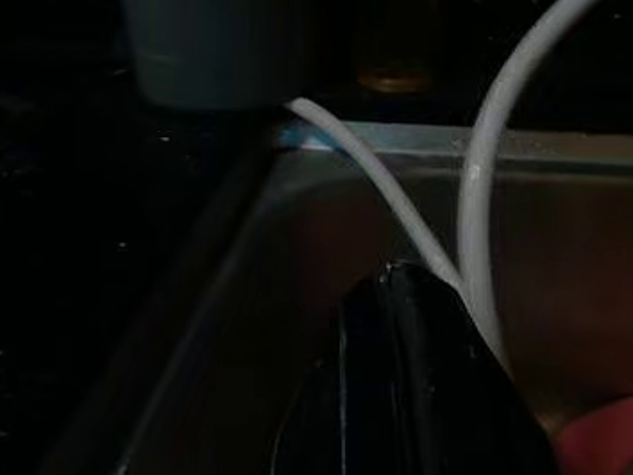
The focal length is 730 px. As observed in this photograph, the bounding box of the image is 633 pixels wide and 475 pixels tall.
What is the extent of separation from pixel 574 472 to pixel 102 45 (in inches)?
16.90

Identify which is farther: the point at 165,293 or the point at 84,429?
the point at 165,293

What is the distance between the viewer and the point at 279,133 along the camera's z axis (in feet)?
1.422

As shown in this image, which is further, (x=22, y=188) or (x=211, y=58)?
(x=211, y=58)

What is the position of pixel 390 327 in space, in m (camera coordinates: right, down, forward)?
(0.009, 0.010, 0.084)

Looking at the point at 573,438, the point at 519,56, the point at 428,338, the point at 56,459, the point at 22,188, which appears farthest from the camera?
the point at 573,438

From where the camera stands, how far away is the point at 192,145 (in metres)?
0.383

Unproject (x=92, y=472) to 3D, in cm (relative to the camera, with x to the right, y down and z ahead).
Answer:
(-6.8, 7.1, 22.7)

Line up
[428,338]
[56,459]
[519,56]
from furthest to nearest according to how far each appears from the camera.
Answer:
[519,56] > [56,459] > [428,338]

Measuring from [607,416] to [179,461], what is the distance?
1.006 ft

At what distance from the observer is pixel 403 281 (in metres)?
0.093

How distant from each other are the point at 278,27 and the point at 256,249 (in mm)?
129

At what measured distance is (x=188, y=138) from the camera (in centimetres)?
39.2

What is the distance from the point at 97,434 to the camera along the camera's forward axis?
0.231m

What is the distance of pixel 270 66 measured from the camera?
41.2 cm

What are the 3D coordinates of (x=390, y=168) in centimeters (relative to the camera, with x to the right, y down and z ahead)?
(4.4, -4.1, 42.6)

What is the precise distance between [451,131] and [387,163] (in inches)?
1.74

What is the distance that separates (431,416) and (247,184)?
1.044ft

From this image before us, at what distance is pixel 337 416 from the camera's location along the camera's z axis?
0.246 feet

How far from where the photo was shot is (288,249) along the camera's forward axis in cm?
39.5

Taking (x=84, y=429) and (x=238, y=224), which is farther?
(x=238, y=224)

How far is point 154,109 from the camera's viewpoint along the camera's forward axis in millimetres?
428

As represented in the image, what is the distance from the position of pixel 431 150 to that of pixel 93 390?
257 mm
